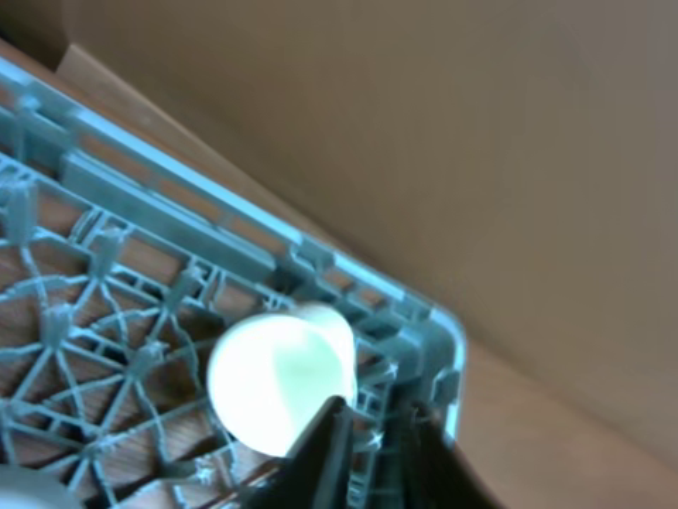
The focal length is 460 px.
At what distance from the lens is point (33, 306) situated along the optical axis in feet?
1.05

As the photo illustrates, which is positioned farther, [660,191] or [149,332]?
[149,332]

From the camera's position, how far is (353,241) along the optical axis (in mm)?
496

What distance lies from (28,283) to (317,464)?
1.021ft

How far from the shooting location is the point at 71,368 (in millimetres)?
314

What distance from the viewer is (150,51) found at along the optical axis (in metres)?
0.41

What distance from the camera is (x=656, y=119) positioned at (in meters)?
0.26

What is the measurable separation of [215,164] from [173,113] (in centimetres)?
6.2

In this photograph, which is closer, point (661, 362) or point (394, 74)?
point (394, 74)

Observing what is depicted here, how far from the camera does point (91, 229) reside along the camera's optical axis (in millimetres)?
351

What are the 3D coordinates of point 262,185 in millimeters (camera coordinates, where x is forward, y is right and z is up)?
(490, -79, 72)

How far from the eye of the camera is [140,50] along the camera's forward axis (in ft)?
1.38

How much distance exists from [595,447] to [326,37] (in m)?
0.59

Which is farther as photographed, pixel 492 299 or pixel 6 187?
pixel 492 299

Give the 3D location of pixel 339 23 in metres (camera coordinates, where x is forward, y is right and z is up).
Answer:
(0.303, 0.001, 0.153)

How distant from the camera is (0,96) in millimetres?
298

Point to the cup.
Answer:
(277, 382)

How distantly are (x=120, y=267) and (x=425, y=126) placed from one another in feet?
0.81
